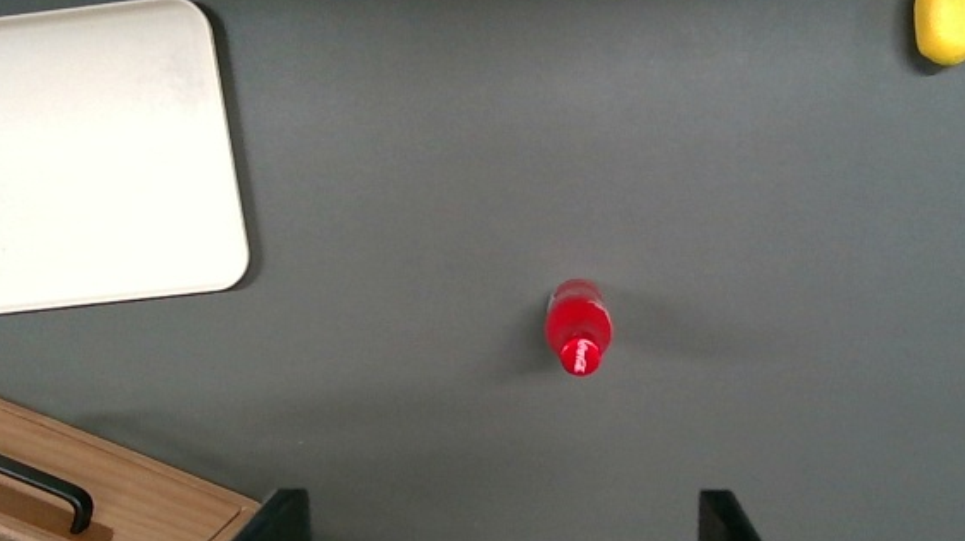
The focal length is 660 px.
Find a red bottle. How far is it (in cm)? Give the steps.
Location: (576, 327)
Endpoints: (544, 327), (612, 327)
Size in the image = 612 − 544 = 68 px
Actual size ≈ 5.1 cm
Distance from the camera = focal length × actual size ÷ size in the image = 660 × 5.1 ÷ 68 = 49.5 cm
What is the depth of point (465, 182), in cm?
60.8
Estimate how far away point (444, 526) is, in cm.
65.9
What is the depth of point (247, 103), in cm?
60.3
